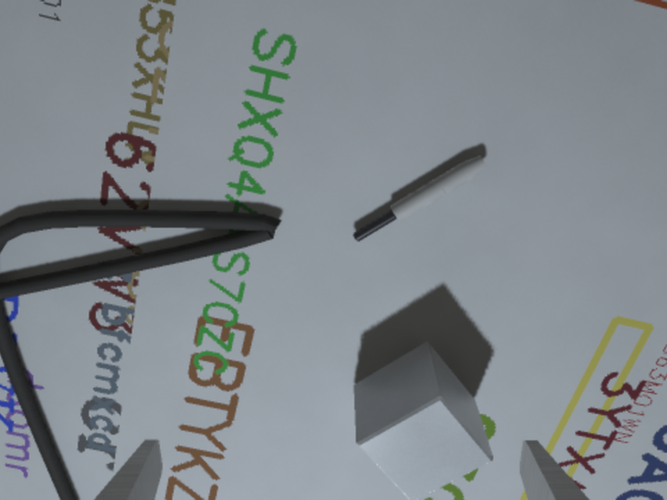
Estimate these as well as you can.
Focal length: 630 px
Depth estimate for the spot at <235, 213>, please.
about 236 millimetres

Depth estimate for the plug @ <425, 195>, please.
about 230 millimetres

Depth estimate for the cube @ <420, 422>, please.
about 234 millimetres

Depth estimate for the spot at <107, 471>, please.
about 296 millimetres

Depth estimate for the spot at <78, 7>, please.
about 209 millimetres

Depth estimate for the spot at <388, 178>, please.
about 234 millimetres

